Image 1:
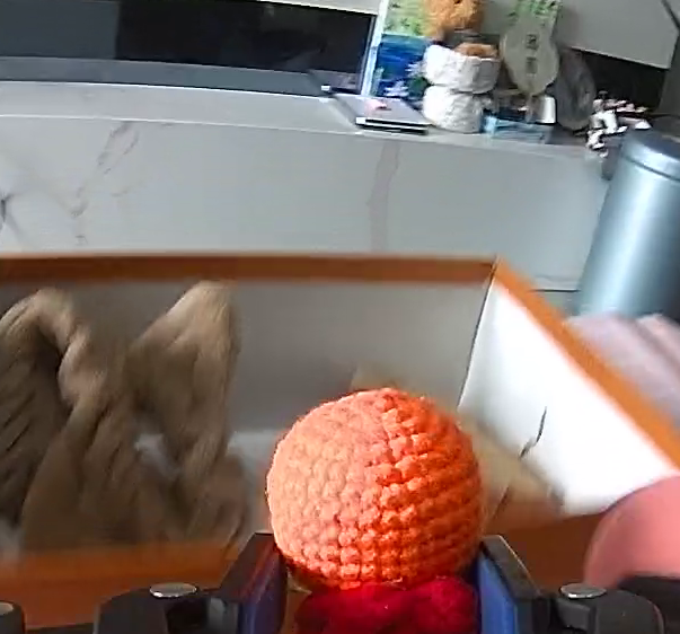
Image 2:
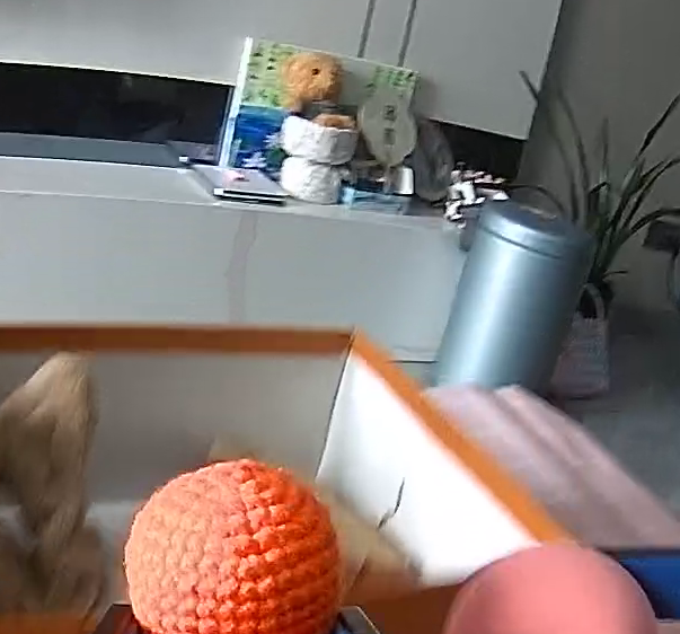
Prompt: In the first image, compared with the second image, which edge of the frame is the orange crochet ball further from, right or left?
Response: left

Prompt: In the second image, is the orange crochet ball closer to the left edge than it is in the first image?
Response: yes

